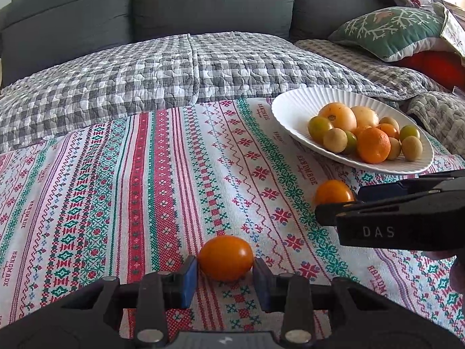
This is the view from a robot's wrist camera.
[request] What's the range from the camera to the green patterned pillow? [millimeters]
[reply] 398 millimeters.
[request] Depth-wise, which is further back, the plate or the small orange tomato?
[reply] The plate.
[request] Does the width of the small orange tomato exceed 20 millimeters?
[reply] Yes.
